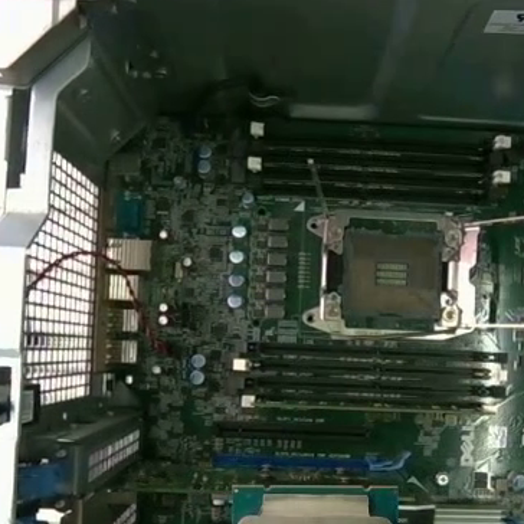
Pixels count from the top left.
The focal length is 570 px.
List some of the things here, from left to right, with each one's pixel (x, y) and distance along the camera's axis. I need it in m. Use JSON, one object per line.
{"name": "blue expansion slot", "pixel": [219, 461], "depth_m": 0.332}
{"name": "black RAM slot", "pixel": [222, 429], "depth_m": 0.335}
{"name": "black RAM slot", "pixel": [265, 350], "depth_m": 0.336}
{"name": "black RAM slot", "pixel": [268, 186], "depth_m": 0.339}
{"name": "black RAM slot", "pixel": [269, 400], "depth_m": 0.337}
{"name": "black RAM slot", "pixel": [297, 167], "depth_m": 0.339}
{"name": "black RAM slot", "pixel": [318, 150], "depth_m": 0.340}
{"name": "black RAM slot", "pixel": [347, 176], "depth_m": 0.341}
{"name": "black RAM slot", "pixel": [375, 382], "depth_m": 0.339}
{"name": "black RAM slot", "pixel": [375, 395], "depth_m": 0.339}
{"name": "metal CPU socket", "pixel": [385, 275], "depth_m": 0.340}
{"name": "black RAM slot", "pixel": [406, 369], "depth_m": 0.339}

